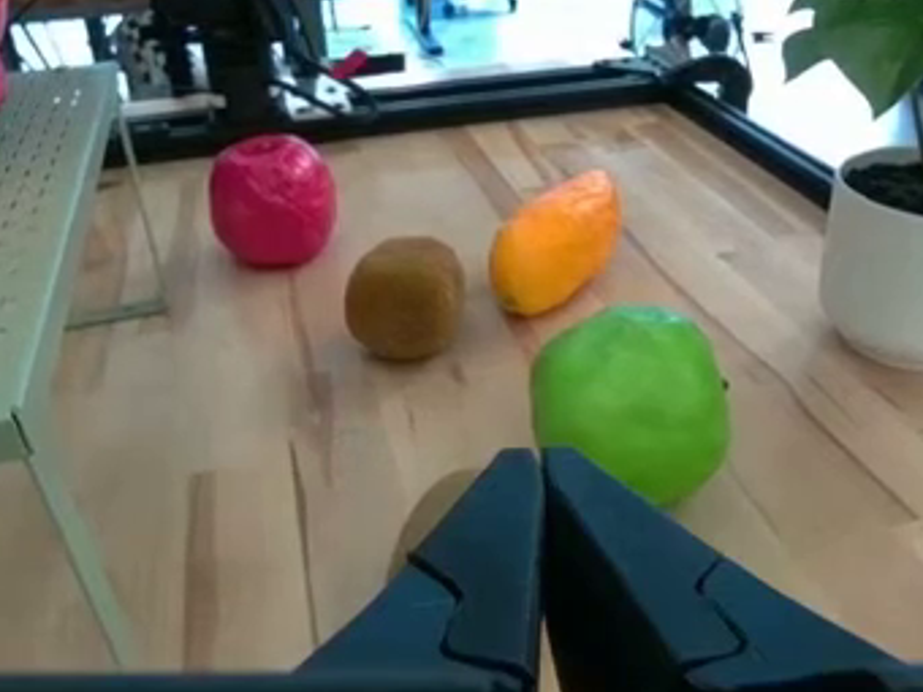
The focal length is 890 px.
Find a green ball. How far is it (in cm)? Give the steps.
Position in the image: (628, 392)
Opposite edges: (545, 347), (729, 439)
Apparent span = √((729 − 545)² + (439 − 347)²) = 206 px
Real span ≈ 7.5 cm
Depth = focal length × real span / apparent span = 890 × 7.5 / 206 = 32.4 cm
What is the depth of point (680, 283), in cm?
50.5
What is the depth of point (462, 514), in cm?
8.6
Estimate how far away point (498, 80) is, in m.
0.812
